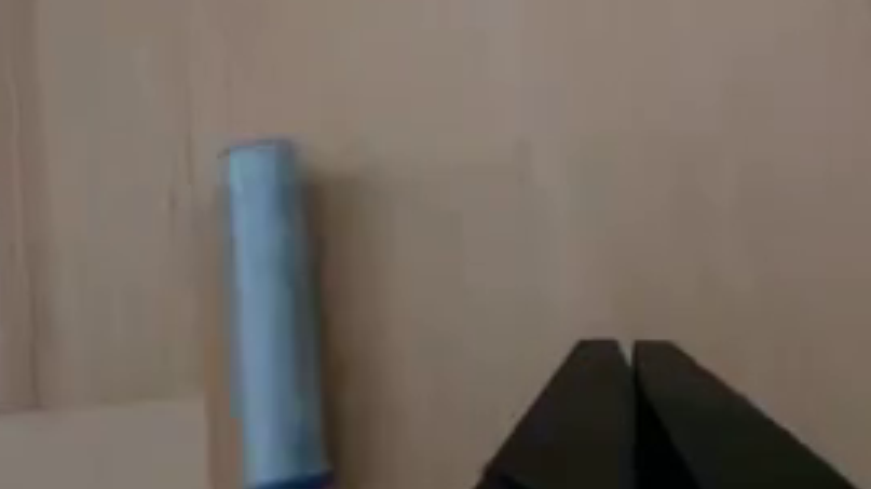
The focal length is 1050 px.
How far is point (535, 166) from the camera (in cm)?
13.4
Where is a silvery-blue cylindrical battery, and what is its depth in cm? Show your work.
Position in the image: (289, 471)
Opposite edges: (233, 322), (314, 315)
Apparent span = sqrt((314 - 233)^2 + (322 - 315)^2) = 81 px
True span ≈ 1.0 cm
Depth = focal length * true span / apparent span = 1050 * 1.0 / 81 = 13.0 cm
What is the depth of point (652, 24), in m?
0.135
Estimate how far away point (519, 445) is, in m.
0.079
